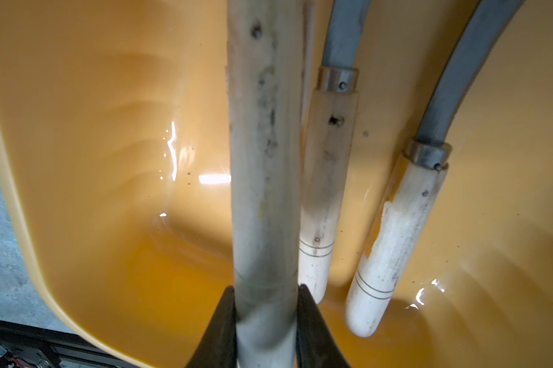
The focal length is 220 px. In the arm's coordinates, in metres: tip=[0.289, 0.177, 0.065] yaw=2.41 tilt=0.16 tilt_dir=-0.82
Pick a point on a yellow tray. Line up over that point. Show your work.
Yellow tray: at (94, 65)
Spot straight below the gripper: (264, 296)
Offset right in the image ≈ -0.066 m
Offset up in the image ≈ 0.086 m
Image right, in the arm's axes = (cos(yaw), sin(yaw)) = (cos(2.41), sin(2.41)) = (-0.744, 0.668)
Image up, in the arm's axes = (-sin(yaw), cos(yaw)) = (-0.668, -0.744)
Move = offset right · image right + offset up · image up = -0.066 · (-0.744, 0.668) + 0.086 · (-0.668, -0.744) = (-0.008, -0.108) m
Target = tip + move = (0.289, 0.177) + (-0.008, -0.108) = (0.281, 0.069) m
Length of the move = √((-0.008)² + (-0.108)²) = 0.108 m
Lined up before moving (within 0.02 m)? 0.108 ≥ 0.02, so no
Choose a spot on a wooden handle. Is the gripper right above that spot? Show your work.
Wooden handle: at (414, 183)
Spot straight below the gripper: (264, 296)
Offset right in the image ≈ 0.066 m
Offset up in the image ≈ 0.038 m
Image right, in the arm's axes = (cos(yaw), sin(yaw)) = (cos(2.41), sin(2.41)) = (-0.744, 0.668)
Image up, in the arm's axes = (-sin(yaw), cos(yaw)) = (-0.668, -0.744)
Move = offset right · image right + offset up · image up = 0.066 · (-0.744, 0.668) + 0.038 · (-0.668, -0.744) = (-0.074, 0.016) m
Target = tip + move = (0.289, 0.177) + (-0.074, 0.016) = (0.215, 0.193) m
Length of the move = √((-0.074)² + 0.016²) = 0.076 m
Lined up (within 0.02 m)? 0.076 ≥ 0.02, so no
